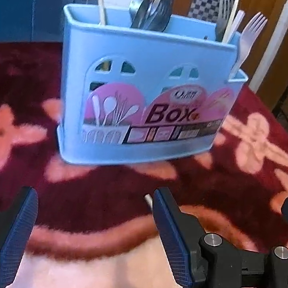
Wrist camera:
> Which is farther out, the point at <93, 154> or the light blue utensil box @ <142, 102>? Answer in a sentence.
Looking at the point at <93, 154> and the light blue utensil box @ <142, 102>, the one further back is the point at <93, 154>.
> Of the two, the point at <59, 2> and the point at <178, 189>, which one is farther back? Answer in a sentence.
Of the point at <59, 2> and the point at <178, 189>, the one with the larger depth is the point at <59, 2>.
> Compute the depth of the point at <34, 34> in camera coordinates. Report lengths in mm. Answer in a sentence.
In camera coordinates, the point at <34, 34> has a depth of 888 millimeters.
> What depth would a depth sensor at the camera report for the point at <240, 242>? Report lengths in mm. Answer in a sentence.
The z-distance from the camera to the point at <240, 242> is 217 millimeters.
